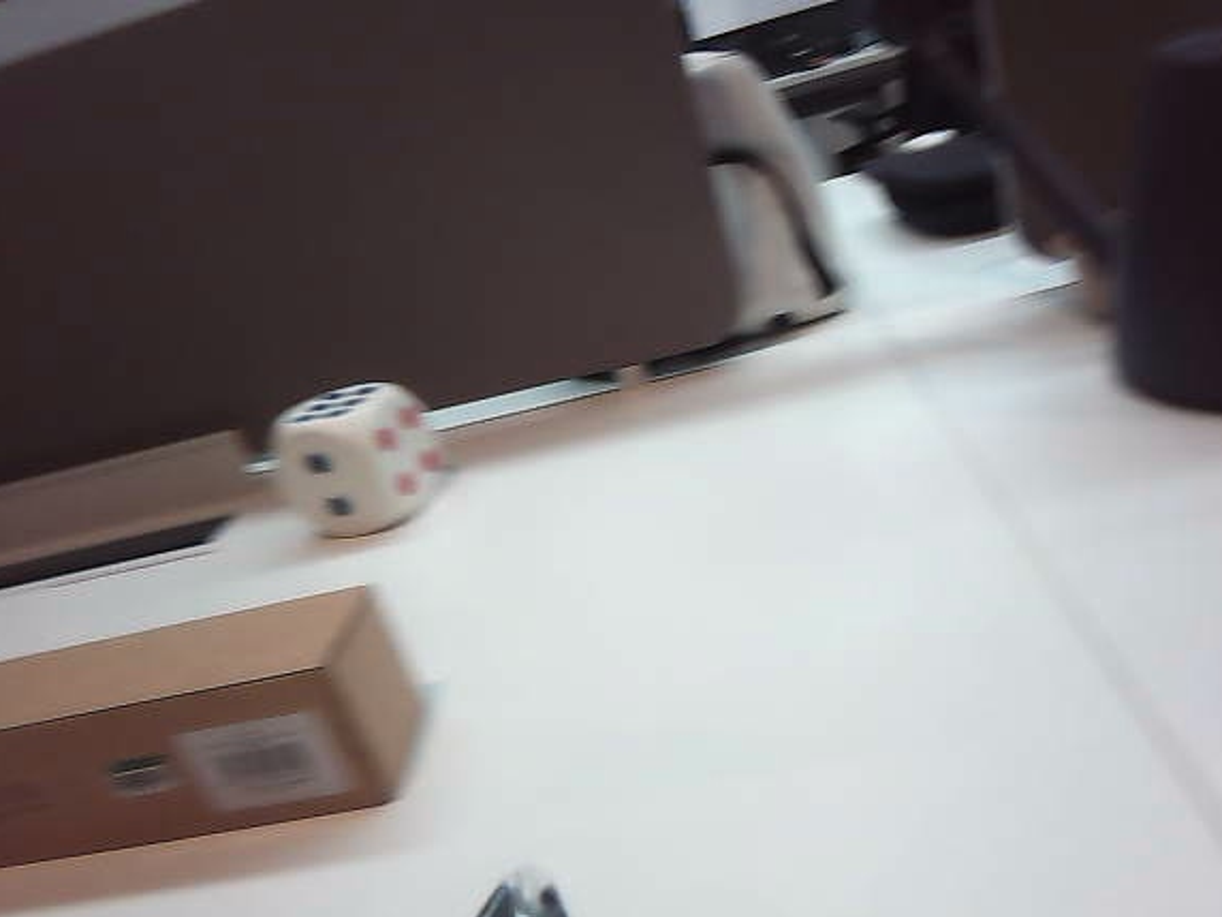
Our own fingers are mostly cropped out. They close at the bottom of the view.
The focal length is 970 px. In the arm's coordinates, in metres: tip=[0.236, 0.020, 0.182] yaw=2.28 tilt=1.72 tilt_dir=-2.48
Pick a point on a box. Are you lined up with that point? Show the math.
Box: pixel (270, 715)
Spot straight below the gripper: below the image
Error right in the image ≈ -0.161 m
Error up in the image ≈ 0.238 m
Image right, in the arm's axes = (cos(yaw), sin(yaw)) = (cos(2.28), sin(2.28)) = (-0.651, 0.759)
Image up, in the arm's axes = (-sin(yaw), cos(yaw)) = (-0.759, -0.651)
Move = error right × image right + error up × image up = -0.161 × (-0.651, 0.759) + 0.238 × (-0.759, -0.651) = (-0.076, -0.277) m
New position = tip + move = (0.236, 0.020) + (-0.076, -0.277) = (0.160, -0.257) m
Distance to move = √((-0.076)² + (-0.277)²) = 0.287 m
Lined up (within 0.02 m)? 0.287 ≥ 0.02, so no
